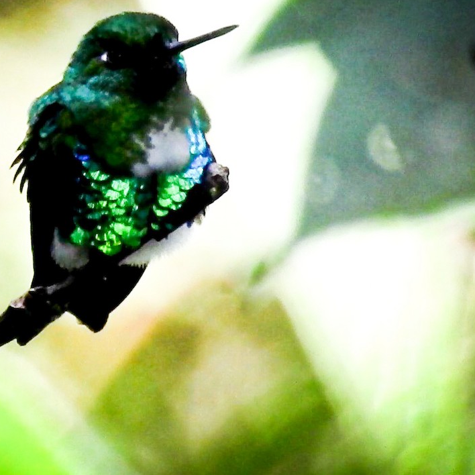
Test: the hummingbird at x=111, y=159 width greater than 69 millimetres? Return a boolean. False
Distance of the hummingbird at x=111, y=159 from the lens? 26.0 centimetres.
